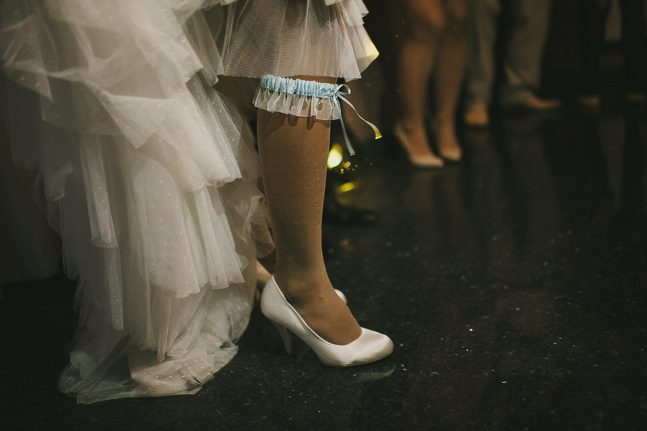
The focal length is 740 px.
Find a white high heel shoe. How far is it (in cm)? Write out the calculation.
Location: (319, 345)
Opposite edges: (261, 306), (378, 360)
Apparent size = √((378 − 261)² + (360 − 306)²) = 129 px
True size ≈ 22.7 cm
Depth = focal length × true size / apparent size = 740 × 22.7 / 129 = 130.2 cm
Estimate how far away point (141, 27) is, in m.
1.120
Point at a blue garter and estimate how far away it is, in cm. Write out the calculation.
Location: (317, 92)
Opposite edges: (265, 73), (381, 135)
Apparent size = √((381 − 265)² + (135 − 73)²) = 132 px
True size ≈ 21.3 cm
Depth = focal length × true size / apparent size = 740 × 21.3 / 132 = 119.4 cm
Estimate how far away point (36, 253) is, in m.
1.699
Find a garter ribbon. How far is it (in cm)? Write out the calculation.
Location: (341, 119)
Opposite edges: (337, 85), (354, 153)
Apparent size = √((354 − 337)² + (153 − 85)²) = 70 px
True size ≈ 11.7 cm
Depth = focal length × true size / apparent size = 740 × 11.7 / 70 = 123.7 cm
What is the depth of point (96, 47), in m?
1.140
